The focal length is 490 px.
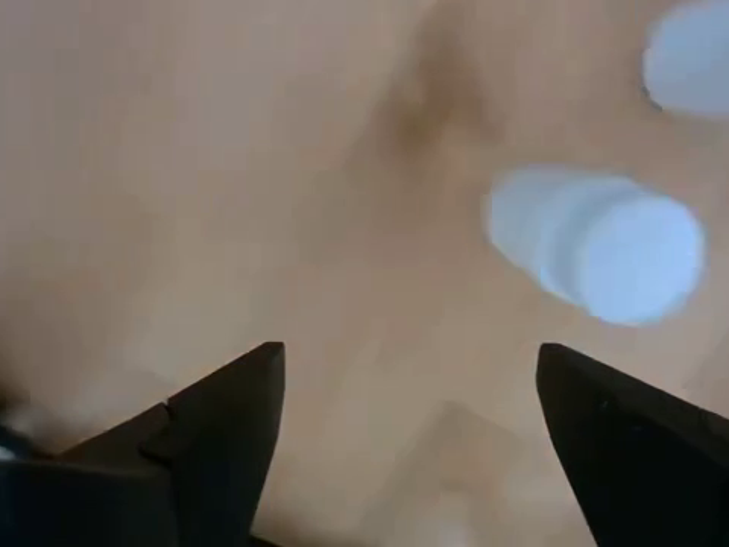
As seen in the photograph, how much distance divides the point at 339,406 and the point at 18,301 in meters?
0.137

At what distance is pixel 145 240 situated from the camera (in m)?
0.188

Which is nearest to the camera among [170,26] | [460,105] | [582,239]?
[582,239]

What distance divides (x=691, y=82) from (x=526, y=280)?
9.2cm

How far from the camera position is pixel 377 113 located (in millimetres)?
188

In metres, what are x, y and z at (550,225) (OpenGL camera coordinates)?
(0.057, 0.015, -0.151)

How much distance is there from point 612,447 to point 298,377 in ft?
0.510

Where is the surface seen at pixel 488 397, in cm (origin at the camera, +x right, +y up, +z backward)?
(5.7, -5.7, -22.9)

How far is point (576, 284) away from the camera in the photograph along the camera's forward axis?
0.451 feet

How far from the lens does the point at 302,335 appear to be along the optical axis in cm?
20.7

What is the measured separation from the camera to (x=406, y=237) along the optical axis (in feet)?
0.664

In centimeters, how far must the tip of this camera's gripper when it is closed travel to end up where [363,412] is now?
12.0

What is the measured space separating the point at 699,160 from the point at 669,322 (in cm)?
7.4

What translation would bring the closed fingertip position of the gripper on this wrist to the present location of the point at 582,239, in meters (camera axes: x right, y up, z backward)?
(0.052, 0.030, -0.026)

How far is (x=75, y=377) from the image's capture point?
0.651 feet

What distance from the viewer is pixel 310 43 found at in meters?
0.178

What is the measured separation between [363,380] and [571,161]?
127 millimetres

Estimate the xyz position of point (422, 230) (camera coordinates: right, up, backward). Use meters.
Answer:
(0.024, 0.018, -0.202)

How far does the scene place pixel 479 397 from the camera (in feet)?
0.748

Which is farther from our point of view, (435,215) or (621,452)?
(435,215)

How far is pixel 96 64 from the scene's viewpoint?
0.170 m

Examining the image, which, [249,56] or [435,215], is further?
[435,215]

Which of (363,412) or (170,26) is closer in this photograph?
(170,26)

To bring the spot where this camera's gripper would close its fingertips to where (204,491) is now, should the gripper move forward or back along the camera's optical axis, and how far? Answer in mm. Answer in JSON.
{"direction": "back", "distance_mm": 39}

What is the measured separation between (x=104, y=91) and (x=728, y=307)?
11.14 inches

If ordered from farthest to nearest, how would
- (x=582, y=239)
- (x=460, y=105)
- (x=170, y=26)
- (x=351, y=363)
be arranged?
(x=351, y=363) > (x=460, y=105) > (x=170, y=26) > (x=582, y=239)

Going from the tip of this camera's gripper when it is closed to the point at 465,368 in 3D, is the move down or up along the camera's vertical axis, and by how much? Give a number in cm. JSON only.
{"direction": "down", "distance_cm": 2.3}
